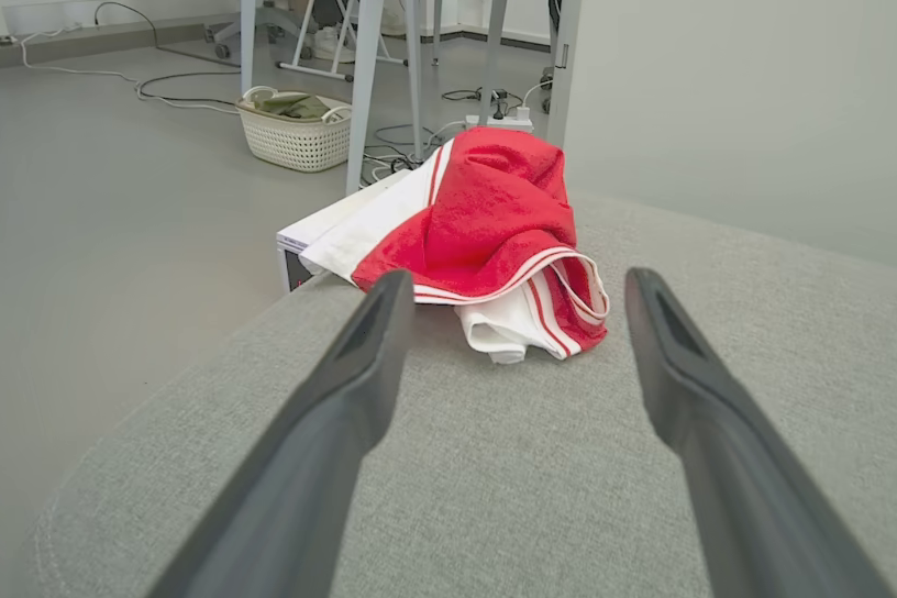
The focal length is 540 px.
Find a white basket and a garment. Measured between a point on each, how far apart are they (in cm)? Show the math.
White basket: pixel (297, 132), depth ≈ 136.0 cm
Garment: pixel (488, 234), depth ≈ 34.5 cm
Gap in the image plane ≈ 58.2 cm
Depth gap = 136.0 - 34.5 = 101.5 cm
Total distance = √(gap in the image plane² + depth gap²) = √(58.2² + 101.5²) = 117.0 cm
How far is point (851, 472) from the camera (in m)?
0.26
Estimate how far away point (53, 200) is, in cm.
127.5
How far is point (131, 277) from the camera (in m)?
1.01
